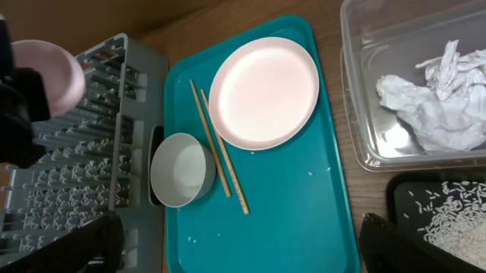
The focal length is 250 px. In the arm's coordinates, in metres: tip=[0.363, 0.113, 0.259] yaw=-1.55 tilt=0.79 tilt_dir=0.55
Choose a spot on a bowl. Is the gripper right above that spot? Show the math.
Bowl: pixel (183, 167)
Spot straight below the gripper: (332, 202)
Gap right in the picture ≈ -0.255 m
Gap up in the picture ≈ 0.055 m
Picture right, in the arm's axes = (cos(yaw), sin(yaw)) = (cos(-1.55), sin(-1.55)) = (0.021, -1.000)
Picture up, in the arm's axes = (-sin(yaw), cos(yaw)) = (1.000, 0.021)
Move = gap right × picture right + gap up × picture up = -0.255 × (0.021, -1.000) + 0.055 × (1.000, 0.021) = (0.050, 0.256) m
Target = tip + move = (0.363, 0.113) + (0.050, 0.256) = (0.413, 0.369) m
Distance to move = √(0.050² + 0.256²) = 0.261 m
Lined up (within 0.02 m)? 0.261 ≥ 0.02, so no
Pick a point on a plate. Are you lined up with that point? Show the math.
Plate: pixel (263, 93)
Spot straight below the gripper: (332, 202)
Gap right in the picture ≈ -0.093 m
Gap up in the picture ≈ 0.170 m
Picture right, in the arm's axes = (cos(yaw), sin(yaw)) = (cos(-1.55), sin(-1.55)) = (0.021, -1.000)
Picture up, in the arm's axes = (-sin(yaw), cos(yaw)) = (1.000, 0.021)
Move = gap right × picture right + gap up × picture up = -0.093 × (0.021, -1.000) + 0.170 × (1.000, 0.021) = (0.168, 0.097) m
Target = tip + move = (0.363, 0.113) + (0.168, 0.097) = (0.531, 0.210) m
Distance to move = √(0.168² + 0.097²) = 0.194 m
Lined up (within 0.02 m)? 0.194 ≥ 0.02, so no
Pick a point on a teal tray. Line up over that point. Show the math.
Teal tray: pixel (292, 237)
Spot straight below the gripper: (332, 202)
Gap right in the picture ≈ -0.055 m
Gap up in the picture ≈ -0.049 m
Picture right, in the arm's axes = (cos(yaw), sin(yaw)) = (cos(-1.55), sin(-1.55)) = (0.021, -1.000)
Picture up, in the arm's axes = (-sin(yaw), cos(yaw)) = (1.000, 0.021)
Move = gap right × picture right + gap up × picture up = -0.055 × (0.021, -1.000) + (-0.049) × (1.000, 0.021) = (-0.050, 0.054) m
Target = tip + move = (0.363, 0.113) + (-0.050, 0.054) = (0.313, 0.167) m
Distance to move = √((-0.050)² + 0.054²) = 0.074 m
Lined up to begin with (within 0.02 m)? 0.074 ≥ 0.02, so no
